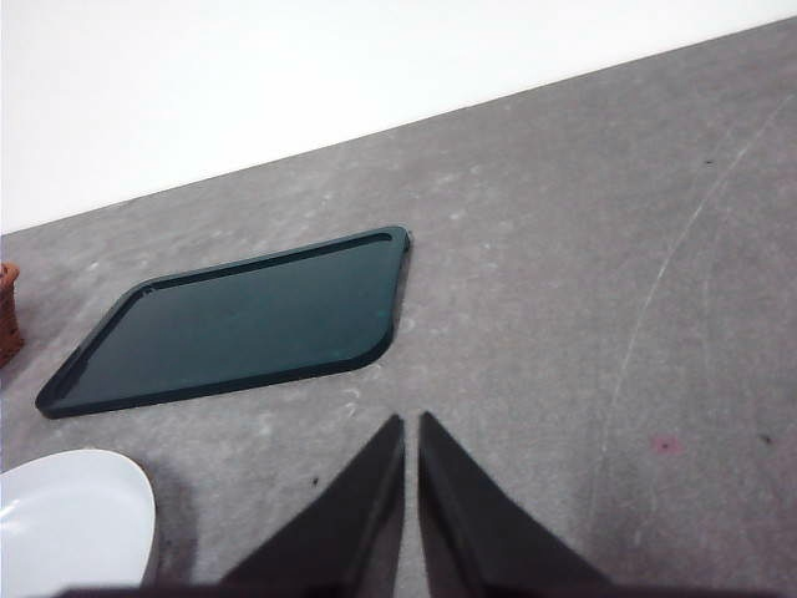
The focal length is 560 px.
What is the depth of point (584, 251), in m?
0.36
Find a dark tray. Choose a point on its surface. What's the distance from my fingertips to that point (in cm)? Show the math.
Where the fingertips would meet: pixel (412, 432), depth ≈ 12.3 cm
Dark tray: pixel (237, 322), depth ≈ 41.2 cm
Ahead = object depth - fingertip depth = 41.2 - 12.3 = 28.9 cm
Right of the fingertips ≈ -12.7 cm
Down from the fingertips ≈ -1.2 cm
Distance = √(ahead² + right² + down²) = √(28.9² + (-12.7)² + (-1.2)²) = 31.6 cm
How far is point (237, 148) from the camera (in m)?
0.73
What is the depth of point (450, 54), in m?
0.64
